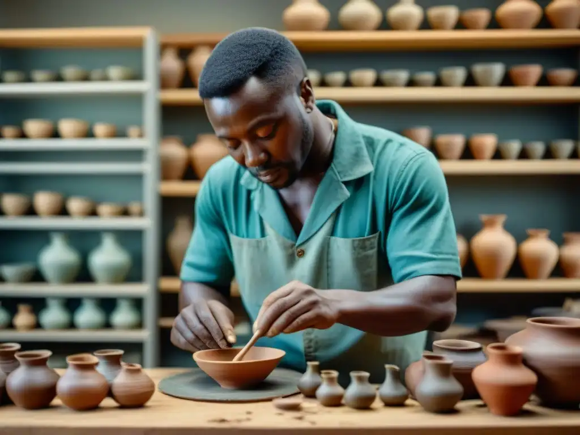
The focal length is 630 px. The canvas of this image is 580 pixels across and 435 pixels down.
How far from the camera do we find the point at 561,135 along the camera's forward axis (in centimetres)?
480

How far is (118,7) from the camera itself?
484 centimetres

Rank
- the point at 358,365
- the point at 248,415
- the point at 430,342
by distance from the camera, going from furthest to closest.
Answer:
the point at 430,342 > the point at 358,365 > the point at 248,415

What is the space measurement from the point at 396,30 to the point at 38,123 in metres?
2.61

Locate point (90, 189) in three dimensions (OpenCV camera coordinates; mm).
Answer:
(-1546, -217, 4840)

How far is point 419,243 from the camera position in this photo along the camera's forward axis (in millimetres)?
1855

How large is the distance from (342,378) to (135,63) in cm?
354

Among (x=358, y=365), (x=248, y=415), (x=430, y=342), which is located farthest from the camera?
(x=430, y=342)

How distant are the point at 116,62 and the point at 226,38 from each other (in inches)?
131

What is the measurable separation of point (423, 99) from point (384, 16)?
857 millimetres

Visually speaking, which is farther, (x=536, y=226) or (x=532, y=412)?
(x=536, y=226)

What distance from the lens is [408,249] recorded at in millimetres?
1872

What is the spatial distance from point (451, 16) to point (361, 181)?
9.46 ft

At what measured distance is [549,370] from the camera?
4.93 ft

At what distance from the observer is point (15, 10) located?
488cm

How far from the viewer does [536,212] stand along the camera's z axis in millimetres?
4828

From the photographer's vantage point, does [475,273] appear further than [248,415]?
Yes

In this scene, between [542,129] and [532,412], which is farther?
[542,129]

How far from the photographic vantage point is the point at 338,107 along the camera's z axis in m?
2.17

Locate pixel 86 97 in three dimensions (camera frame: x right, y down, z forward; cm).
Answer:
(-154, -91, 475)

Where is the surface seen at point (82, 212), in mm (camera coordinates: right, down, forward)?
(-1462, -38, 4414)

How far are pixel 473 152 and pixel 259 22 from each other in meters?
1.89

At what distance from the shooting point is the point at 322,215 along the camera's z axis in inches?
78.9
